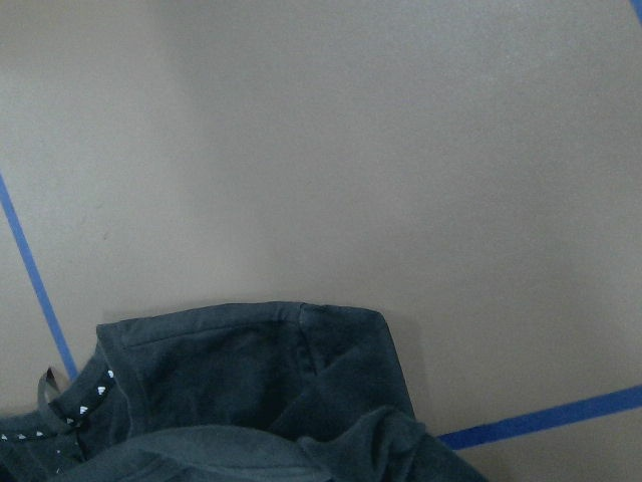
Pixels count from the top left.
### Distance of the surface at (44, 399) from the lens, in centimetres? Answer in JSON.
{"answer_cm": 34.1}

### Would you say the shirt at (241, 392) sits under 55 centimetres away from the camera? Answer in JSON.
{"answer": true}

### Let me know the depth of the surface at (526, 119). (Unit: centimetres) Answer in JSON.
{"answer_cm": 22.0}

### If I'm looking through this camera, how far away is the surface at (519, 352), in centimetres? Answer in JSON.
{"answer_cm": 23.0}

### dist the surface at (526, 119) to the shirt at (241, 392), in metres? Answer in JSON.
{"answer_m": 0.220}

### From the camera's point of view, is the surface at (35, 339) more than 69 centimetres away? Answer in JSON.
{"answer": false}

